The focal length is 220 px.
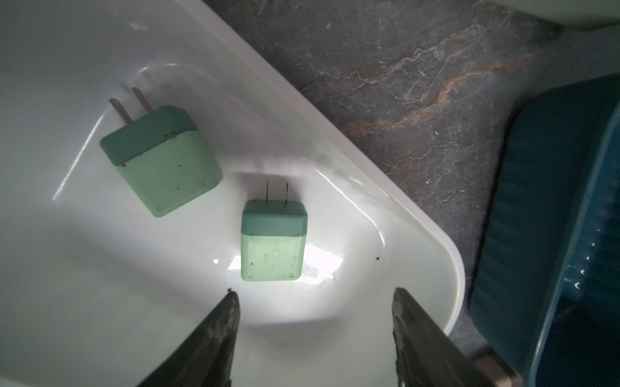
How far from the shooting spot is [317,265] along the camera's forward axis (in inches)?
6.88

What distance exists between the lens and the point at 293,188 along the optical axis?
157mm

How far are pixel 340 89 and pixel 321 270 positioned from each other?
0.130 metres

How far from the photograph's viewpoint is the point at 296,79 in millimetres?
146

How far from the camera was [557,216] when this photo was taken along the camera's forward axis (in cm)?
14.1

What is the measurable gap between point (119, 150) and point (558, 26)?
320mm

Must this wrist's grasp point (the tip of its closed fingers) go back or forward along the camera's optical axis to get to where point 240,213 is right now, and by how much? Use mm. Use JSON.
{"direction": "forward", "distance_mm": 59}

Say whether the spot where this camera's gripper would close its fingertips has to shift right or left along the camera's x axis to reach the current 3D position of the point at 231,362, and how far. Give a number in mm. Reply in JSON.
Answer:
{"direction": "left", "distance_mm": 33}

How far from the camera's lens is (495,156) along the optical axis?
18.7cm

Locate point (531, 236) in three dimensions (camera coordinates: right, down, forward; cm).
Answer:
(15.9, 3.2, 15.7)

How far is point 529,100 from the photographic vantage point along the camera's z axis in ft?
0.598

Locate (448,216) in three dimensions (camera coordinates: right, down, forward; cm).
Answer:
(12.0, 2.2, 19.0)

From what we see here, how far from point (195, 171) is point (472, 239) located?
23.3 cm

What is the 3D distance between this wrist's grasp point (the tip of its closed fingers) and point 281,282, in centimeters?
8.2

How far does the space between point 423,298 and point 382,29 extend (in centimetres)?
17.4

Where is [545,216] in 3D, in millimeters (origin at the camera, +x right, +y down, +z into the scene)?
(161, 18, 148)

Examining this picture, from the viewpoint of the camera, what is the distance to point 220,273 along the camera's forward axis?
0.526 ft

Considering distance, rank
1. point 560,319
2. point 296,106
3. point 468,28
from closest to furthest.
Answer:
1. point 296,106
2. point 468,28
3. point 560,319

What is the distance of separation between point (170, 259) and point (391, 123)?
0.184m

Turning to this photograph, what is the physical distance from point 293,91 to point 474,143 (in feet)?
0.566

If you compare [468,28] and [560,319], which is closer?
[468,28]

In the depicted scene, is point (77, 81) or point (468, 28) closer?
point (77, 81)

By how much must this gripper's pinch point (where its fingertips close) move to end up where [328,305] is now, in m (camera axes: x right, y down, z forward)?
(0.015, 0.043, 0.090)

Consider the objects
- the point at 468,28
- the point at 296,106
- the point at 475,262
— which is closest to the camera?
the point at 296,106

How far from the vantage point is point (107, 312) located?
12.6 centimetres

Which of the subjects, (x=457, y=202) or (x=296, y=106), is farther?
(x=457, y=202)

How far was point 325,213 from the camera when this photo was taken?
16.7 centimetres
